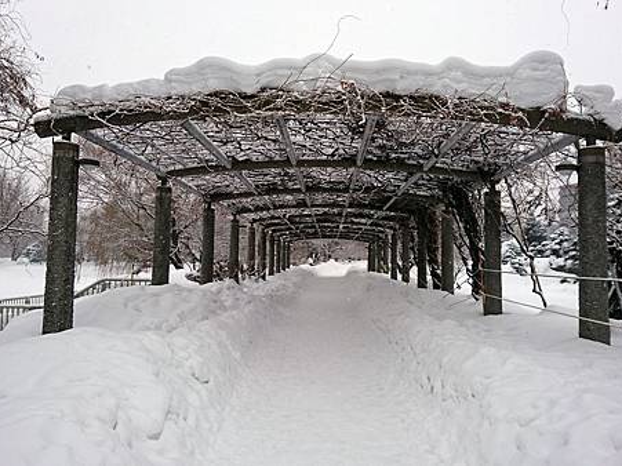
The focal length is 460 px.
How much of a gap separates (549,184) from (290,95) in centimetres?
514

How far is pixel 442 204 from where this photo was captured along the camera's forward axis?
9.65m

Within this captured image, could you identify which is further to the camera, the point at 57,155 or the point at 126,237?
the point at 126,237

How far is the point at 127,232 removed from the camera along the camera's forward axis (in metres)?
17.6

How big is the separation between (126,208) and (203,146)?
11.7 meters

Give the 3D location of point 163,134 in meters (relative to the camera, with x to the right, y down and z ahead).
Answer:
(-1.81, -1.21, 5.70)

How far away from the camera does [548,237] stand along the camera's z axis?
86.1 ft

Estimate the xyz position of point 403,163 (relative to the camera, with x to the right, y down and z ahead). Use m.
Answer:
(1.41, -1.06, 7.06)

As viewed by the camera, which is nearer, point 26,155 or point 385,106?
point 385,106

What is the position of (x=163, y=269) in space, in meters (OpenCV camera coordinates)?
(-2.59, 0.64, 8.14)

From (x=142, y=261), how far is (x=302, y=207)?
8.86 metres

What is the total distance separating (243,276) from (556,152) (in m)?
12.0

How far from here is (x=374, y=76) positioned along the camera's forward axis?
438cm

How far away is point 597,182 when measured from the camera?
486cm

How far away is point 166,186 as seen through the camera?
8.06 metres

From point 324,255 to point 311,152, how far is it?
4451 cm

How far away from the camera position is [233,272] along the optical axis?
1301cm

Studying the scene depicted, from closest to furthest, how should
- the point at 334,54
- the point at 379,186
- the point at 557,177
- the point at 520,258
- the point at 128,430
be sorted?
the point at 128,430 → the point at 334,54 → the point at 557,177 → the point at 379,186 → the point at 520,258

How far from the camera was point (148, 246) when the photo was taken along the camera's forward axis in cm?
1814

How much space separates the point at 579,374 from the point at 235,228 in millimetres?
10697

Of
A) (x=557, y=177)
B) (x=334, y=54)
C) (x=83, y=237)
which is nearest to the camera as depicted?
(x=334, y=54)

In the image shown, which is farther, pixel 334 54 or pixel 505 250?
pixel 505 250

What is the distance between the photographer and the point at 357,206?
12.2 metres
